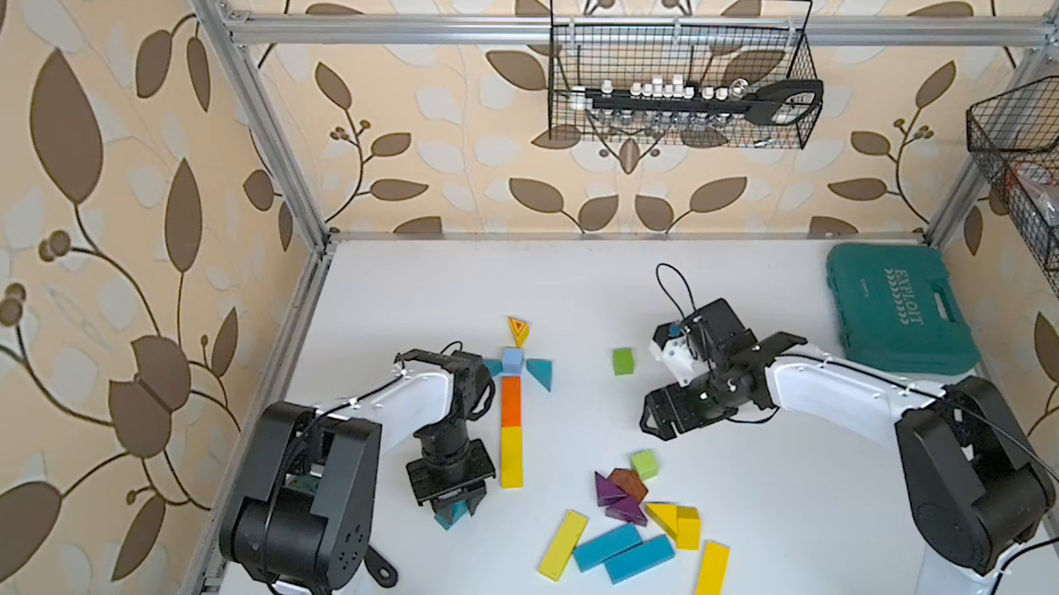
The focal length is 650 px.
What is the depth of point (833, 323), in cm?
110.1
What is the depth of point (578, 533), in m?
0.871
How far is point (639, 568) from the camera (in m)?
0.848
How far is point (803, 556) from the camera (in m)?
0.861
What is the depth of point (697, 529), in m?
0.867
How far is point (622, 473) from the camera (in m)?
0.923
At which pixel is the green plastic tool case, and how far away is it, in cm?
(899, 309), 105.6 cm
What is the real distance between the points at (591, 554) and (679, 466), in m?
0.174
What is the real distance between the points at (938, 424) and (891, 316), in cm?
59.6
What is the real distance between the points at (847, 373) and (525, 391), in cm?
54.3
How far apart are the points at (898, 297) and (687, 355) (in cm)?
43.2
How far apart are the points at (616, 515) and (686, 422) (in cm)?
17.0
